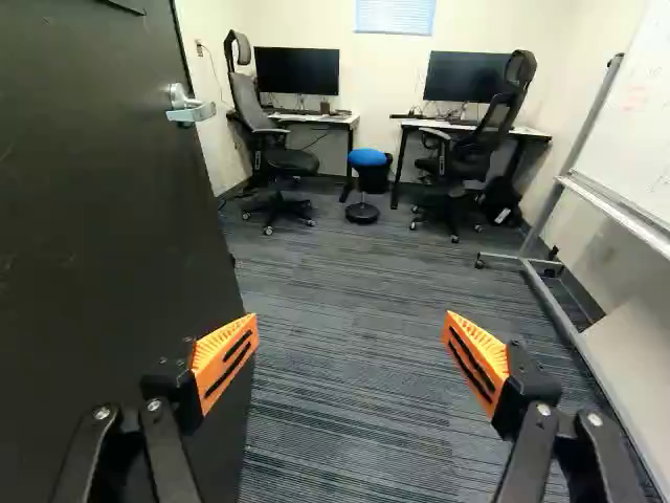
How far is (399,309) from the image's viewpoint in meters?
1.423

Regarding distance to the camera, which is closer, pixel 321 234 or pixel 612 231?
pixel 612 231

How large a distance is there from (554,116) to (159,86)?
108.80 inches

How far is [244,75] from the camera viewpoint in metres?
1.829

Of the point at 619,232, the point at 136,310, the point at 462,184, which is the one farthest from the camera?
the point at 462,184

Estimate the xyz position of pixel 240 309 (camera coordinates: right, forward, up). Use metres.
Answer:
(-0.370, 0.887, -0.169)

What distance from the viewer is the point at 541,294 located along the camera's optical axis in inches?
56.86

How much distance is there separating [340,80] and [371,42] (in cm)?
40.9

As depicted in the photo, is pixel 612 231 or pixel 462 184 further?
pixel 462 184

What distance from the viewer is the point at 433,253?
6.278 feet

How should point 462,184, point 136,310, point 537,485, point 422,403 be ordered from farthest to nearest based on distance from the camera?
point 462,184 → point 422,403 → point 136,310 → point 537,485

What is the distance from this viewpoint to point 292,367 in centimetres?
111.0

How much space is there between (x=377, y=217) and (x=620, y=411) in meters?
1.858

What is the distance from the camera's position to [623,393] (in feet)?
3.153

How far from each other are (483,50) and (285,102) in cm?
195.3

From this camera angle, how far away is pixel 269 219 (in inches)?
82.40

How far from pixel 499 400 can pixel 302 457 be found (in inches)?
38.21

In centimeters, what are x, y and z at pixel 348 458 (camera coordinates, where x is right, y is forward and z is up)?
(1.5, 84.6, -67.6)

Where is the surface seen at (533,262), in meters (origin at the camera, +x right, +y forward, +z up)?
(1.321, 1.714, -0.001)

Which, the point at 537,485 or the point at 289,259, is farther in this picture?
the point at 289,259

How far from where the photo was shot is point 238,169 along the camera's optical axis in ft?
8.779

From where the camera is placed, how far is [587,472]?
87 mm

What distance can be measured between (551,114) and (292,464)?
300.3 cm
